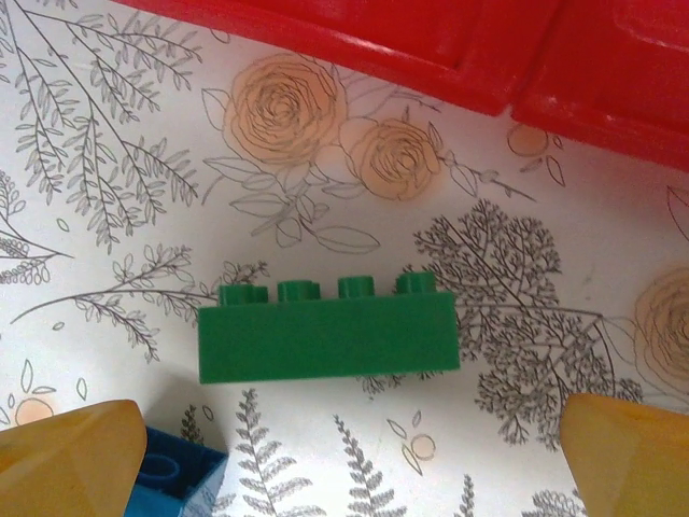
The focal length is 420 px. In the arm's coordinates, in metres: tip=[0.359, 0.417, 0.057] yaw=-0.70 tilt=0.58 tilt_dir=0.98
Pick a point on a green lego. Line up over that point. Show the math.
Green lego: at (305, 336)
Where the gripper would land: (360, 388)
Gap right in the picture ≈ -0.011 m
Gap up in the picture ≈ 0.018 m
Picture right, in the arm's axes = (cos(yaw), sin(yaw)) = (cos(-0.70), sin(-0.70)) = (0.765, -0.644)
Picture up, in the arm's axes = (-sin(yaw), cos(yaw)) = (0.644, 0.765)
Move = gap right × picture right + gap up × picture up = -0.011 × (0.765, -0.644) + 0.018 × (0.644, 0.765) = (0.003, 0.021) m
Target = tip + move = (0.359, 0.417) + (0.003, 0.021) = (0.362, 0.438) m
Length of the move = √(0.003² + 0.021²) = 0.021 m
Lined up before moving (within 0.02 m)? 0.021 ≥ 0.02, so no
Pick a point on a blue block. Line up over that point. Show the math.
Blue block: at (180, 476)
Where the gripper would land: (360, 388)
Gap right in the picture ≈ -0.049 m
Gap up in the picture ≈ -0.021 m
Picture right, in the arm's axes = (cos(yaw), sin(yaw)) = (cos(-0.70), sin(-0.70)) = (0.765, -0.644)
Picture up, in the arm's axes = (-sin(yaw), cos(yaw)) = (0.644, 0.765)
Move = gap right × picture right + gap up × picture up = -0.049 × (0.765, -0.644) + (-0.021) × (0.644, 0.765) = (-0.051, 0.015) m
Target = tip + move = (0.359, 0.417) + (-0.051, 0.015) = (0.308, 0.432) m
Length of the move = √((-0.051)² + 0.015²) = 0.053 m
Lined up before moving (within 0.02 m)? 0.053 ≥ 0.02, so no
